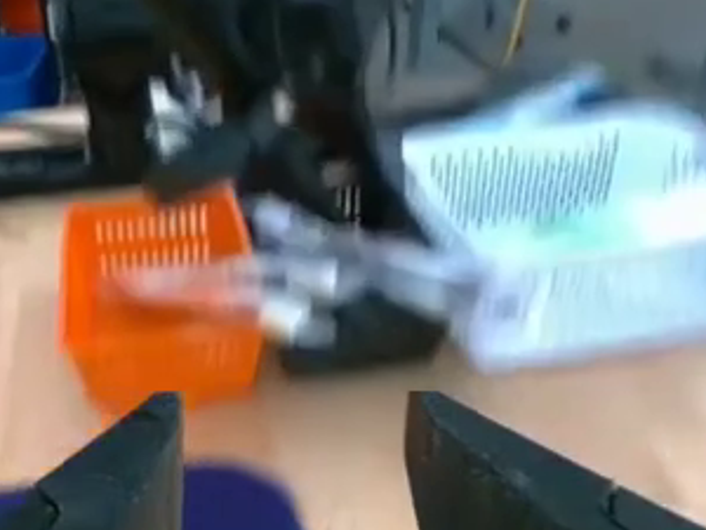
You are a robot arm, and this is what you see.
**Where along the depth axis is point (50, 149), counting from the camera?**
63.3 centimeters

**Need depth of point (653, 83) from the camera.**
312.4 centimeters

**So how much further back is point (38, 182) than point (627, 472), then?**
19.3 centimeters

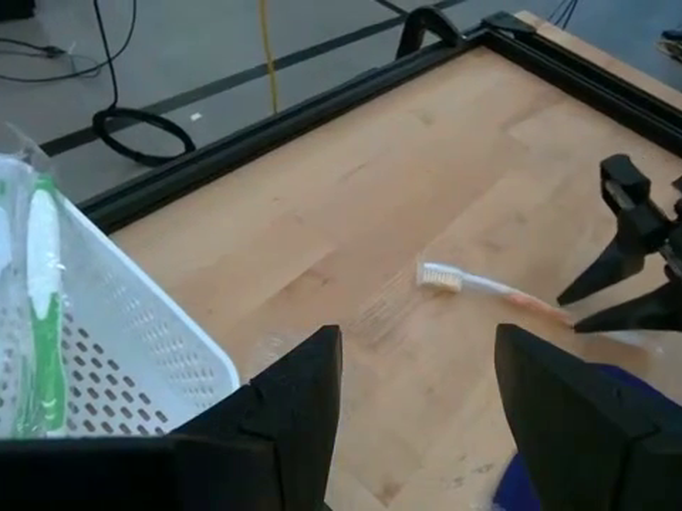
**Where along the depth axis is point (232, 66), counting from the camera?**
201.8 centimeters

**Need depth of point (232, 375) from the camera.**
18.7 centimeters

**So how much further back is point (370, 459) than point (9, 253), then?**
4.2 centimeters

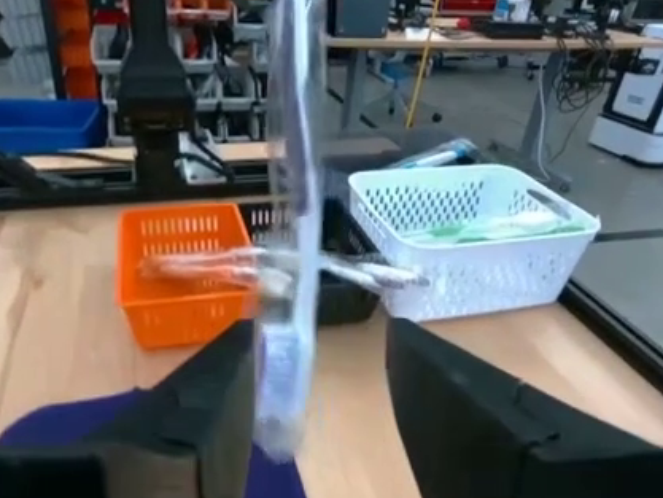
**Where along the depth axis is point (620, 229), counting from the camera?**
261.6 centimeters

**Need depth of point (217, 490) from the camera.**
6.4 centimeters

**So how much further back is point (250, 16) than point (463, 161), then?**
144.6 centimeters

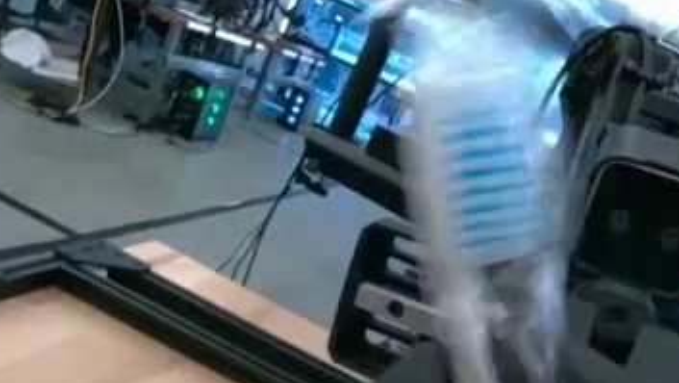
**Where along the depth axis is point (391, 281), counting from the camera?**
22.6 centimeters

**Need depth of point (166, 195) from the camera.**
364.8 centimeters

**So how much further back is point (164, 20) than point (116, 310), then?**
405.8 centimeters

